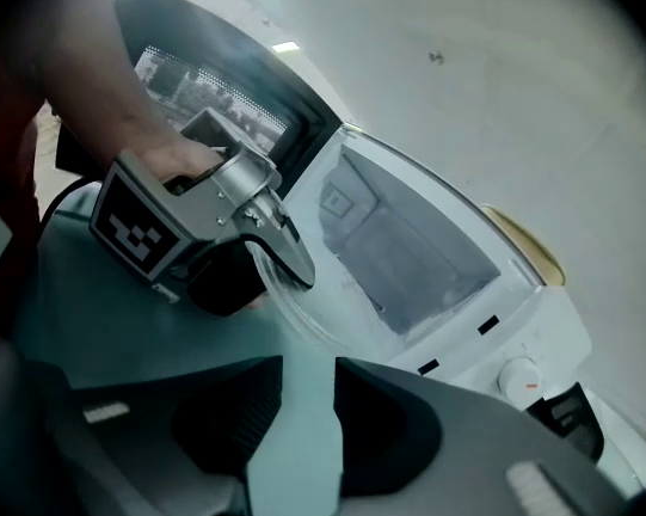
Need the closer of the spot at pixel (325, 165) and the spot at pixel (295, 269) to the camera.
spot at pixel (295, 269)
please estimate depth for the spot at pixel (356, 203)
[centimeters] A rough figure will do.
46
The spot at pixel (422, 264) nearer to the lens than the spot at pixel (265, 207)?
no
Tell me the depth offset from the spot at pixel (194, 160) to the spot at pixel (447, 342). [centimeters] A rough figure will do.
7
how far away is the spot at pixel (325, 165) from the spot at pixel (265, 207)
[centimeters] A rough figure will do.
20
